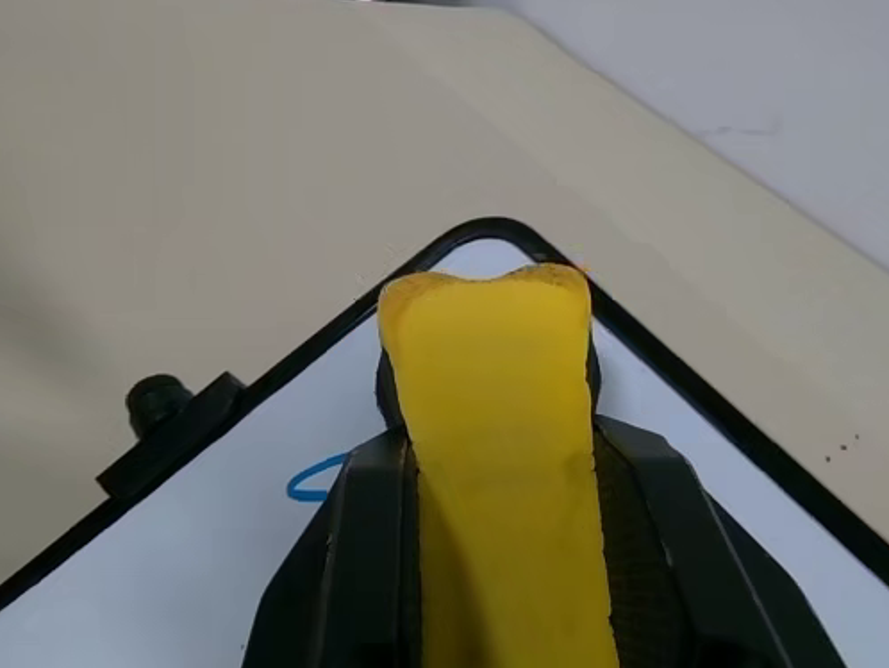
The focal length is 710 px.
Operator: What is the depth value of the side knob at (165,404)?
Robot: Approximately 13.8 cm
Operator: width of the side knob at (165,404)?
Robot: Approximately 1.2 cm
